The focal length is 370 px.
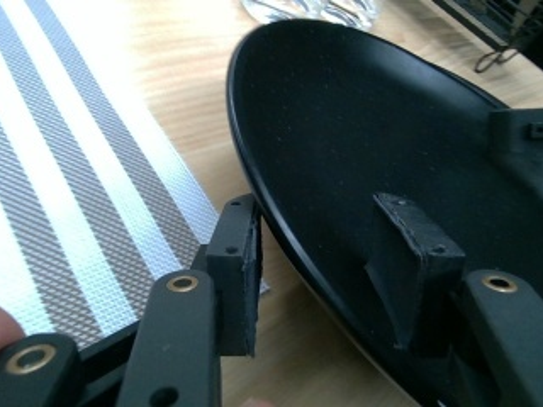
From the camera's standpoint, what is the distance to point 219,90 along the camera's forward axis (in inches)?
8.43

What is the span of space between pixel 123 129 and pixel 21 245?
6.8 centimetres

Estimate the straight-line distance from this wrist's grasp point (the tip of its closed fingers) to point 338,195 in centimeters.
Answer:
4.4

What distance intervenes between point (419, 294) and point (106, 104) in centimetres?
16.7

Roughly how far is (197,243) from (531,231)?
17.0 centimetres

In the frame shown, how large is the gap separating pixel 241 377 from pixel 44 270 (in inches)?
3.02

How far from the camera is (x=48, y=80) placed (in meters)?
0.177

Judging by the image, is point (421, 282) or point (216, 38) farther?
point (216, 38)

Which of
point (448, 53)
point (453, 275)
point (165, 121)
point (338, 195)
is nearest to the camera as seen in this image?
point (453, 275)

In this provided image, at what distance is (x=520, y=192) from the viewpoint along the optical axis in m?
0.203

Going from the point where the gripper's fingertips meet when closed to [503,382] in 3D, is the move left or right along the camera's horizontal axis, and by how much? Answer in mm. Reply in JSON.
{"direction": "right", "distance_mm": 20}

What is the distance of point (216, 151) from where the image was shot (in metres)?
0.185

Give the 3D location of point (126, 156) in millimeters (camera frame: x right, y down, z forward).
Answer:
(-64, -21, 166)

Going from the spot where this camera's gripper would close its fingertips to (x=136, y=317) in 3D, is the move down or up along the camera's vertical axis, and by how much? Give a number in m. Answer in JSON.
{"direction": "down", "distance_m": 0.032}

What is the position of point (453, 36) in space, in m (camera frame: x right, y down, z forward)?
(0.203, -0.186, 0.400)

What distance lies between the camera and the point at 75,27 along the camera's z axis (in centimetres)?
20.6

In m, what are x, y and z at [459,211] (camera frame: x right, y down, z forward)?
(0.096, 0.004, 0.184)

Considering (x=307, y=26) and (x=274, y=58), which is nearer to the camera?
(x=274, y=58)

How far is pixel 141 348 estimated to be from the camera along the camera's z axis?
55mm

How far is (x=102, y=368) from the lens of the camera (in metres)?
0.065

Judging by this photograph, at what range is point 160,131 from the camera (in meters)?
0.181

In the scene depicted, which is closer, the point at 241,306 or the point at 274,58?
the point at 241,306

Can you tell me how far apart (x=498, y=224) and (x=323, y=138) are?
10.3 cm

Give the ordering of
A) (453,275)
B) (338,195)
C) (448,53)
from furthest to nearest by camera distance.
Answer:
(448,53) → (338,195) → (453,275)

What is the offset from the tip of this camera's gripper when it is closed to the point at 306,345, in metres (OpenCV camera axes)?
(0.000, 0.047, 0.028)

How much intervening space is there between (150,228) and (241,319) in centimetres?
8.6

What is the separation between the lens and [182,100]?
199mm
